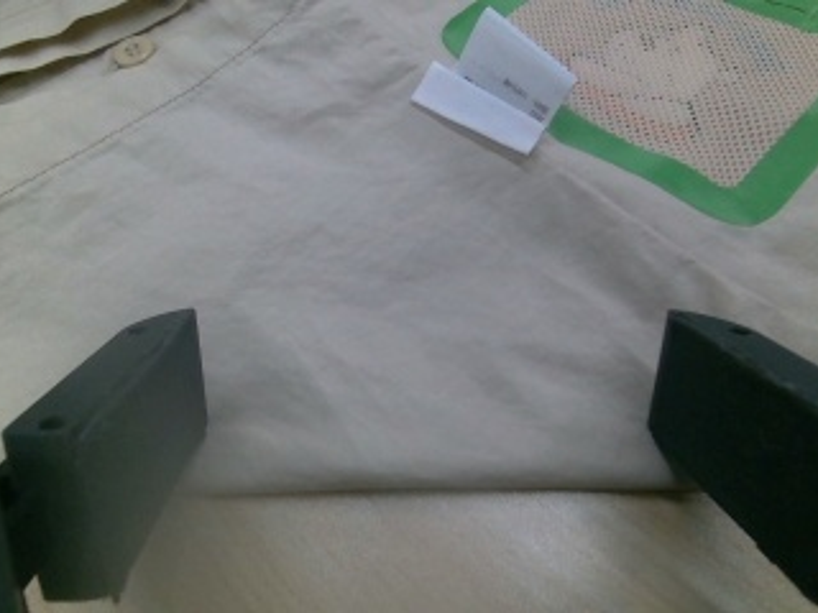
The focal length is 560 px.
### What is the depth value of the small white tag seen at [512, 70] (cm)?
12.0

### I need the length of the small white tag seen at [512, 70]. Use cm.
2.4

